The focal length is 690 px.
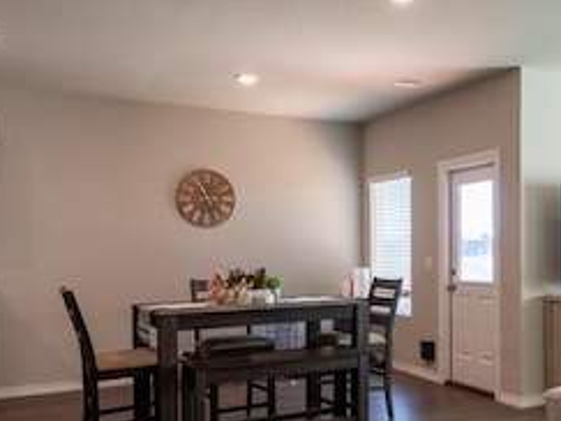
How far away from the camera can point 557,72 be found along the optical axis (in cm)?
541

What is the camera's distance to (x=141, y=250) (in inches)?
278

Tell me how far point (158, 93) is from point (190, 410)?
328 cm

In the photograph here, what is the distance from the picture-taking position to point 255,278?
15.6ft

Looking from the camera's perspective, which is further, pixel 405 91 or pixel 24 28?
pixel 405 91

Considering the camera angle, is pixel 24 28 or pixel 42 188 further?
pixel 42 188

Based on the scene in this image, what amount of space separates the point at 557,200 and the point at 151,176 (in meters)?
3.87

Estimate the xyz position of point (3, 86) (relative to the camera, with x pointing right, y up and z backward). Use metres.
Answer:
(-2.29, 1.05, -6.70)

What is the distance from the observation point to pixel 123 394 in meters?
6.53

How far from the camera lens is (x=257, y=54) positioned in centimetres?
526

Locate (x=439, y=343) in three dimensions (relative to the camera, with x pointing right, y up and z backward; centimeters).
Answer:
(150, -125, -632)

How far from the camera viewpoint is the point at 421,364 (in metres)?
6.72

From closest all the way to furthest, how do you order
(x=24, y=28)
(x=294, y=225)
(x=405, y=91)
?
(x=24, y=28)
(x=405, y=91)
(x=294, y=225)

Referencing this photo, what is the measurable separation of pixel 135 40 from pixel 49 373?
323 centimetres

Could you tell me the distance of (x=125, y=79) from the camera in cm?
628

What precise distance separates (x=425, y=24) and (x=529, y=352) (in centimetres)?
271

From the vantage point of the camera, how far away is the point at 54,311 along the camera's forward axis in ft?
22.1

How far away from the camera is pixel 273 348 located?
14.8 ft

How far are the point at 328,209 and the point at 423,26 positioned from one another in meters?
3.59

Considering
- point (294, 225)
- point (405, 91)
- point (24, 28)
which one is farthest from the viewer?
point (294, 225)

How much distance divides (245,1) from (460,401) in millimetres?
3480

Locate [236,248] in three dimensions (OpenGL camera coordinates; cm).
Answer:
(-39, -40, -740)

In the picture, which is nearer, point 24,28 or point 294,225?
point 24,28
